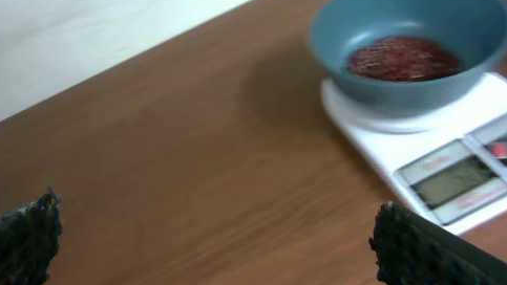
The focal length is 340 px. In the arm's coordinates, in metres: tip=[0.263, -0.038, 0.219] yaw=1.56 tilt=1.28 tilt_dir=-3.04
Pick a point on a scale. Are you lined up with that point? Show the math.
Scale: at (464, 158)
Where the gripper would land if it went straight down: below the picture
Offset right in the picture ≈ 0.148 m
Offset up in the picture ≈ 0.130 m
Picture right, in the arm's axes = (cos(yaw), sin(yaw)) = (cos(1.56), sin(1.56)) = (0.011, 1.000)
Picture up, in the arm's axes = (-sin(yaw), cos(yaw)) = (-1.000, 0.011)
Move = offset right × picture right + offset up × picture up = 0.148 × (0.011, 1.000) + 0.130 × (-1.000, 0.011) = (-0.128, 0.149) m
Goal = tip + move = (0.263, -0.038) + (-0.128, 0.149) = (0.135, 0.111) m
Distance to move = √((-0.128)² + 0.149²) = 0.196 m
Lined up (within 0.02 m)? 0.196 ≥ 0.02, so no
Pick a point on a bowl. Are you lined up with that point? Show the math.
Bowl: at (443, 7)
Where the gripper would land if it went straight down: below the picture
Offset right in the picture ≈ 0.188 m
Offset up in the picture ≈ 0.275 m
Picture right, in the arm's axes = (cos(yaw), sin(yaw)) = (cos(1.56), sin(1.56)) = (0.011, 1.000)
Picture up, in the arm's axes = (-sin(yaw), cos(yaw)) = (-1.000, 0.011)
Move = offset right × picture right + offset up × picture up = 0.188 × (0.011, 1.000) + 0.275 × (-1.000, 0.011) = (-0.273, 0.191) m
Goal = tip + move = (0.263, -0.038) + (-0.273, 0.191) = (-0.010, 0.153) m
Distance to move = √((-0.273)² + 0.191²) = 0.333 m
Lined up (within 0.02 m)? 0.333 ≥ 0.02, so no
